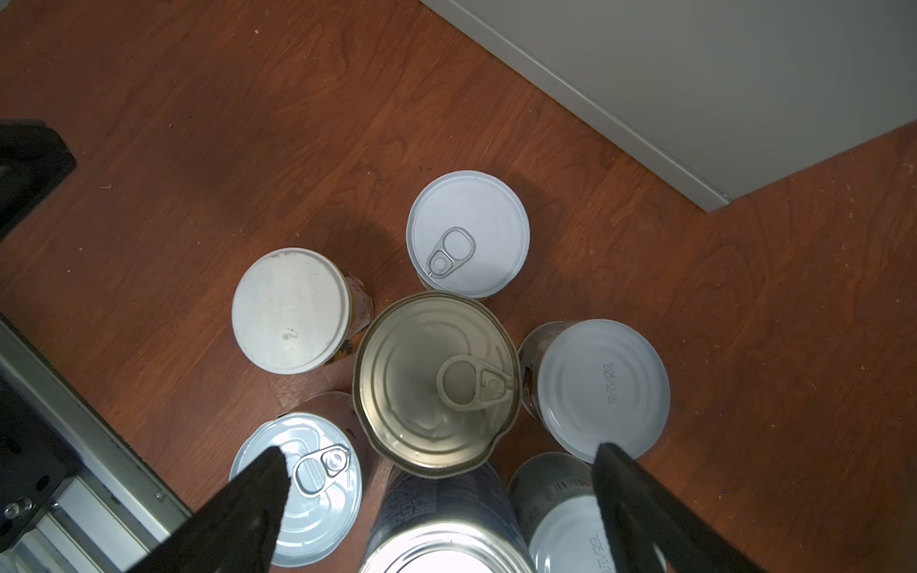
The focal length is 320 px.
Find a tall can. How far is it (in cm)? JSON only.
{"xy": [437, 365], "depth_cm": 14.3}
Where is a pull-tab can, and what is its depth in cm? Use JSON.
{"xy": [332, 460], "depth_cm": 18.2}
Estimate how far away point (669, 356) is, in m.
0.244
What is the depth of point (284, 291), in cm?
17.9
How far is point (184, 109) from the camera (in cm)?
27.8
